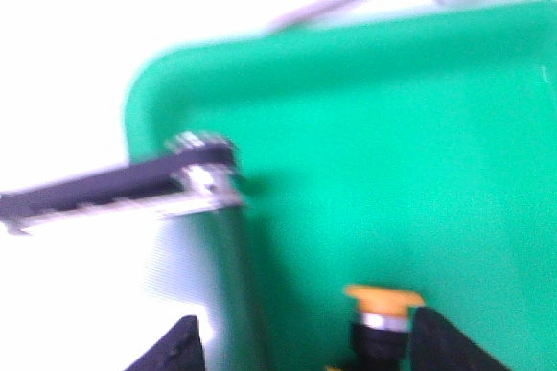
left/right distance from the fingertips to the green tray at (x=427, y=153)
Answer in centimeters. 6.6 to the right
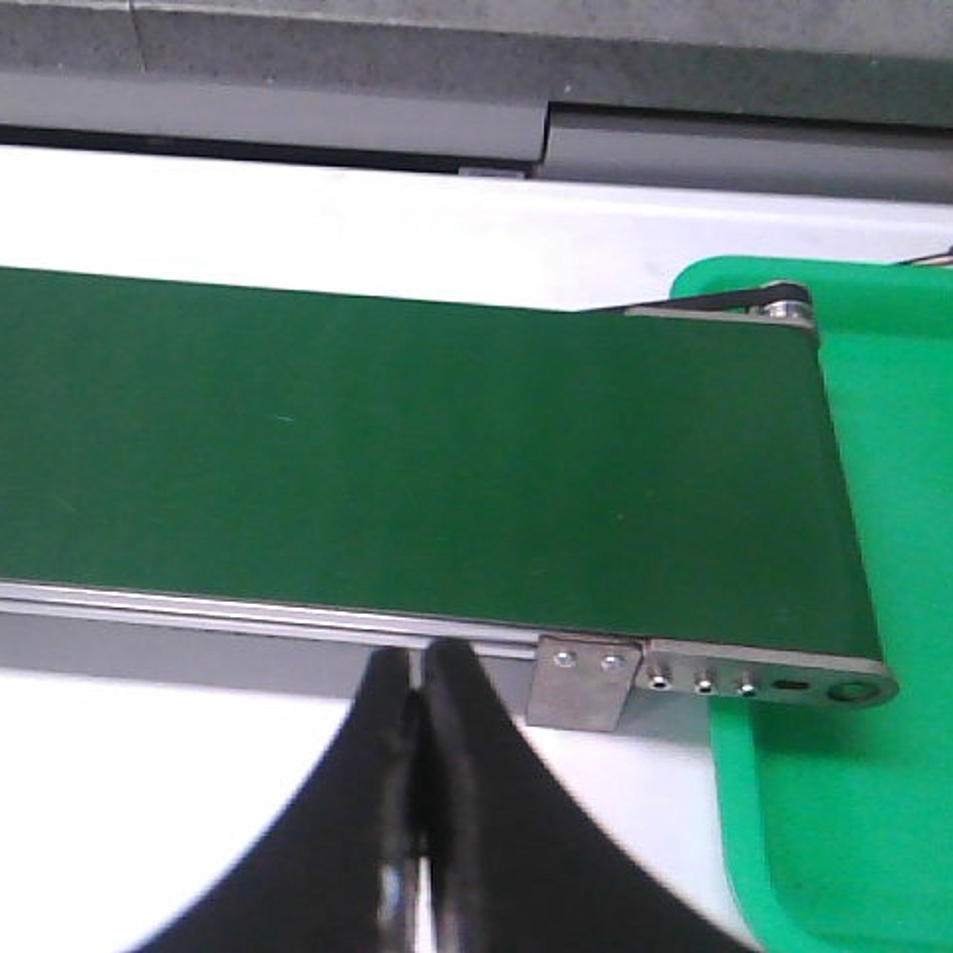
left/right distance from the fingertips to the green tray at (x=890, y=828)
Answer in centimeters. 16.3 to the right
